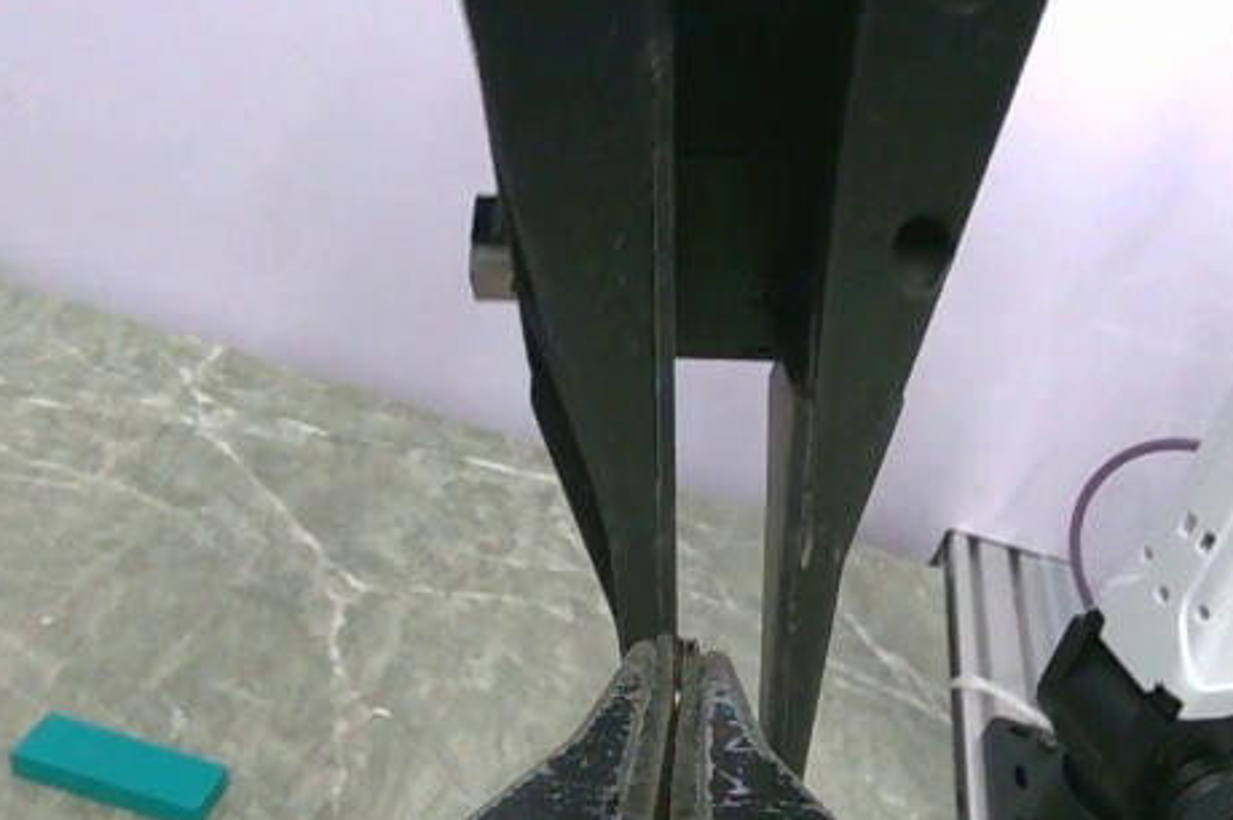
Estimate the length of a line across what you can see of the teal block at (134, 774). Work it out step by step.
True size ≈ 7.8 cm
Endpoints: (21, 740), (216, 800)
Apparent size = √((216 − 21)² + (800 − 740)²) = 204 px
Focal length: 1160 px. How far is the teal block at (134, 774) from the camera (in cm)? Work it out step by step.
Distance from the camera = focal length × true size / apparent size = 1160 × 7.8 / 204 = 44.4 cm
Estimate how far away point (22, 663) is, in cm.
49.1
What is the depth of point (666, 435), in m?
0.153
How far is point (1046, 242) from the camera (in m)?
0.683
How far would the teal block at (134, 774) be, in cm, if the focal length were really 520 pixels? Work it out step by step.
Distance from the camera = focal length × true size / apparent size = 520 × 7.8 / 204 = 19.9 cm
